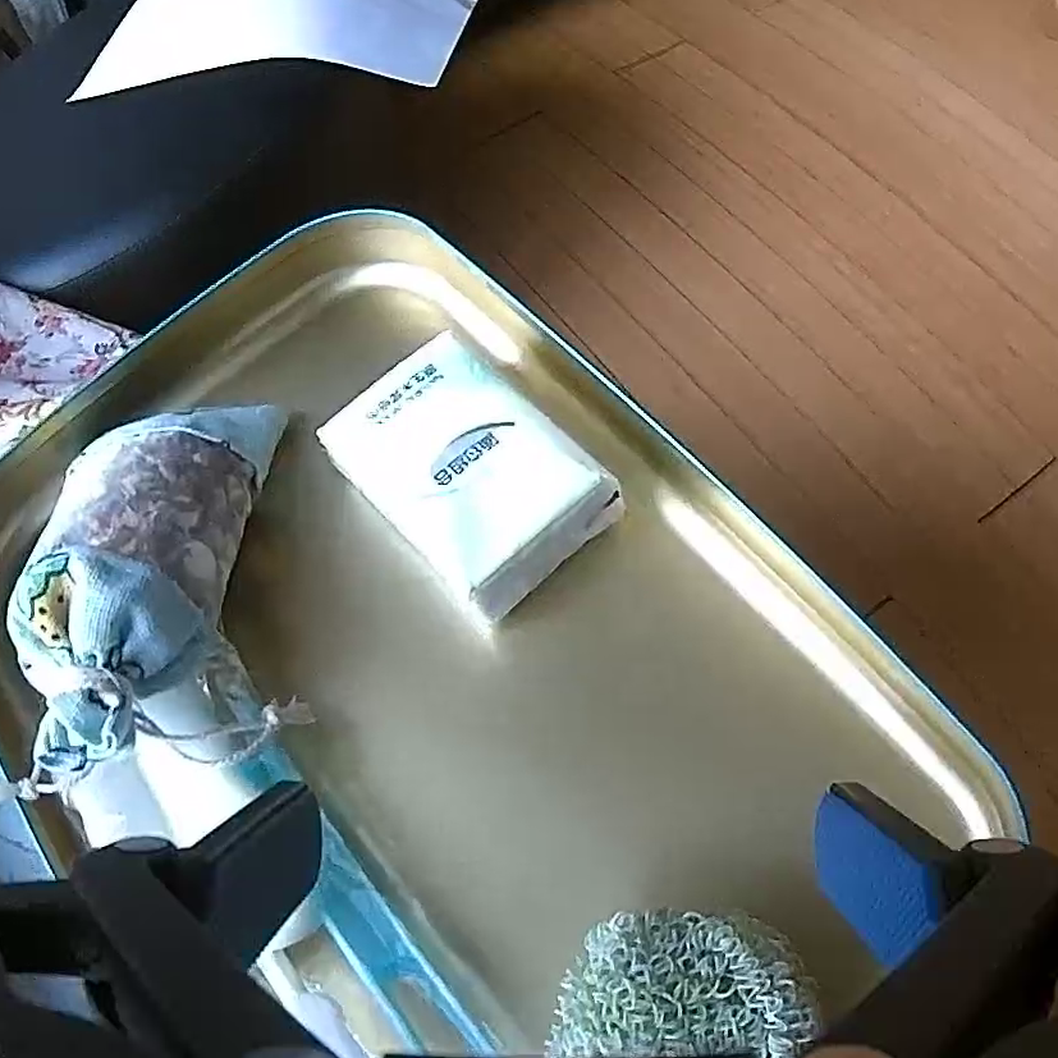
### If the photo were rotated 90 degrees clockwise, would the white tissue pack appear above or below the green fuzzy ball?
Above.

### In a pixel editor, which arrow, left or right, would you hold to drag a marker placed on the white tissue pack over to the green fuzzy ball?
Right.

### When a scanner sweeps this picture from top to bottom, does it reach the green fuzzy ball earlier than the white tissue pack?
No.

